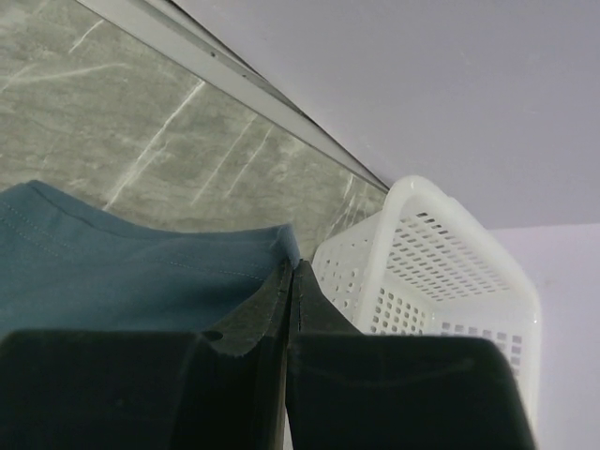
The surface at (356,200) or the surface at (411,94): which one is farther away from the camera? Answer: the surface at (356,200)
The surface at (127,308) or the surface at (419,369): which one is farther away from the camera? Answer: the surface at (127,308)
The surface at (96,262) or the surface at (457,250): which one is farther away from the camera? Answer: the surface at (457,250)
Estimate the real-world distance between the surface at (411,94) and the surface at (419,369). Answer in inches. Answer: approx. 11.0 inches
How far off is the surface at (181,272) from whoever took this picture in inches? Answer: approx. 10.2 inches
Give the 3D distance separating the surface at (457,250) and the surface at (127,308). Answer in inches. Answer: approx. 10.1 inches
